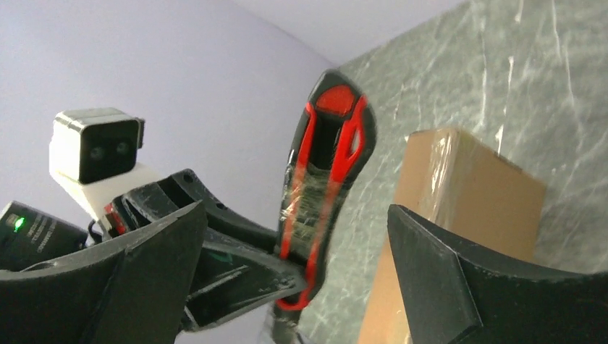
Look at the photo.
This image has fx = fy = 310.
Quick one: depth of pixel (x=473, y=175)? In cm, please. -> roughly 29.7 centimeters
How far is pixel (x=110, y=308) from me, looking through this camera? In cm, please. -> roughly 7.9 centimeters
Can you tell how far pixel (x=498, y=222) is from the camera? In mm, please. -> roughly 324 millimeters
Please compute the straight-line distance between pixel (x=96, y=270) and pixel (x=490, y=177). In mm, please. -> roughly 337 millimeters
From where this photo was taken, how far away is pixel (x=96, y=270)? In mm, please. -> roughly 74 millimeters
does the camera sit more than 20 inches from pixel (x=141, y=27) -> yes
